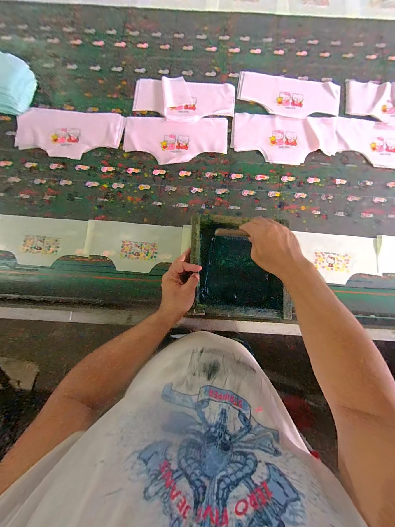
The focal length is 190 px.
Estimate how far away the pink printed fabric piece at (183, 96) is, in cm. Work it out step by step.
Opposite edges: (133, 96), (235, 102)
Actual size ≈ 31.8 cm
Apparent size = √((235 − 133)² + (102 − 96)²) = 102 px
Depth = focal length × actual size ÷ apparent size = 190 × 31.8 ÷ 102 = 59.2 cm
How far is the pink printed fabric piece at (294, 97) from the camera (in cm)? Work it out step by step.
Opposite edges: (236, 90), (339, 103)
Actual size ≈ 32.6 cm
Apparent size = √((339 − 236)² + (103 − 90)²) = 104 px
Depth = focal length × actual size ÷ apparent size = 190 × 32.6 ÷ 104 = 59.6 cm
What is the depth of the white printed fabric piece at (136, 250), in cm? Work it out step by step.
Opposite edges: (85, 240), (189, 246)
Actual size ≈ 28.7 cm
Apparent size = √((189 − 85)² + (246 − 240)²) = 104 px
Depth = focal length × actual size ÷ apparent size = 190 × 28.7 ÷ 104 = 52.4 cm
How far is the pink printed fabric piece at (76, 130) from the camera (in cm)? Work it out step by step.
Opposite edges: (16, 131), (121, 138)
Actual size ≈ 31.9 cm
Apparent size = √((121 − 16)² + (138 − 131)²) = 105 px
Depth = focal length × actual size ÷ apparent size = 190 × 31.9 ÷ 105 = 57.7 cm
